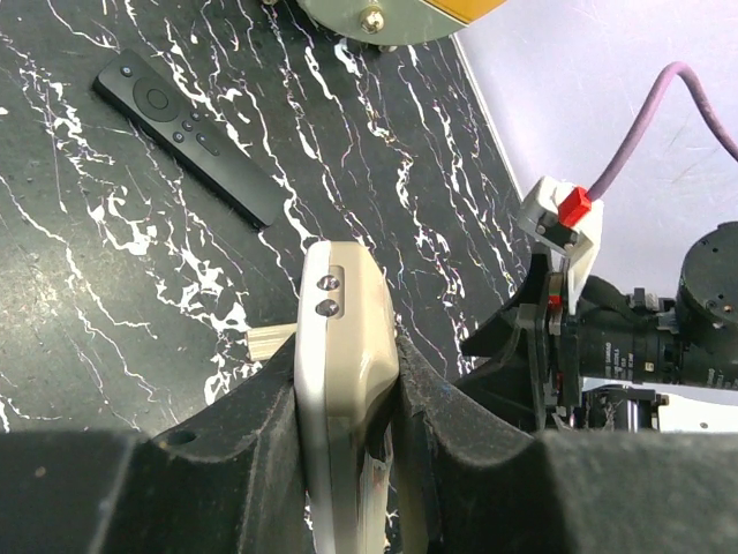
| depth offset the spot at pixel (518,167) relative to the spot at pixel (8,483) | 0.728 m |
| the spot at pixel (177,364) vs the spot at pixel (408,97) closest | the spot at pixel (177,364) |
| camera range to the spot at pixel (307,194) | 0.431 m |
